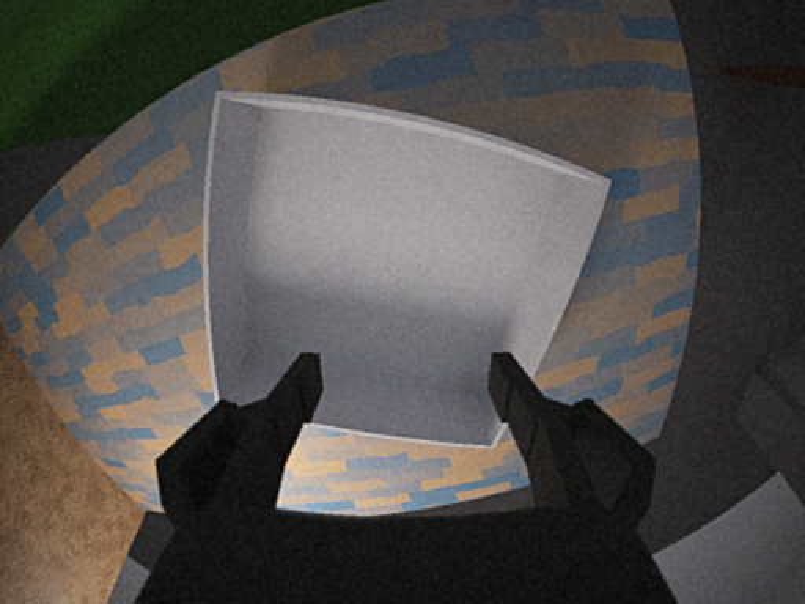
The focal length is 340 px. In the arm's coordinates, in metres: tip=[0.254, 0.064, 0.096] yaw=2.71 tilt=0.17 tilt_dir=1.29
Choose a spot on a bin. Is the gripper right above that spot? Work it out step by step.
Bin: at (384, 260)
Spot straight below the gripper: (400, 247)
Gap right in the image ≈ -0.015 m
Gap up in the image ≈ -0.012 m
Image right, in the arm's axes = (cos(yaw), sin(yaw)) = (cos(2.71), sin(2.71)) = (-0.908, 0.418)
Image up, in the arm's axes = (-sin(yaw), cos(yaw)) = (-0.418, -0.908)
Move = gap right × image right + gap up × image up = -0.015 × (-0.908, 0.418) + (-0.012) × (-0.418, -0.908) = (0.019, 0.005) m
Goal = tip + move = (0.254, 0.064) + (0.019, 0.005) = (0.273, 0.069) m
Length of the move = √(0.019² + 0.005²) = 0.01965 m
Lined up (within 0.02 m)? 0.01965 < 0.02, so yes
